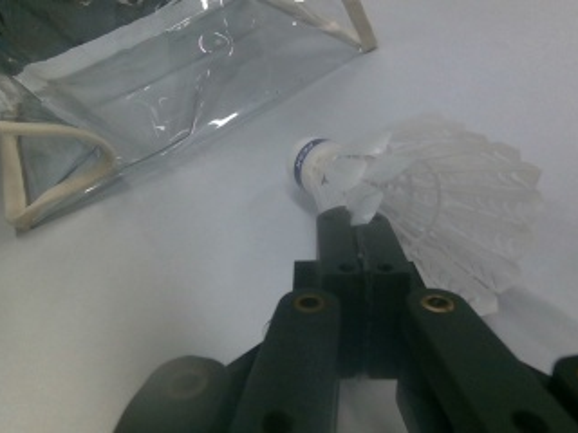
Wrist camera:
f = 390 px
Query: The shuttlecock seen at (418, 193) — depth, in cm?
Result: Around 12.8 cm.
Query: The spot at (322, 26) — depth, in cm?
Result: Around 28.8 cm.
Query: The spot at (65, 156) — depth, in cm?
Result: Around 26.7 cm.
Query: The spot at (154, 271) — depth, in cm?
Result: Around 18.3 cm.
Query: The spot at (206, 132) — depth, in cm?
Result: Around 24.5 cm.
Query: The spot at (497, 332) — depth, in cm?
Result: Around 12.3 cm.
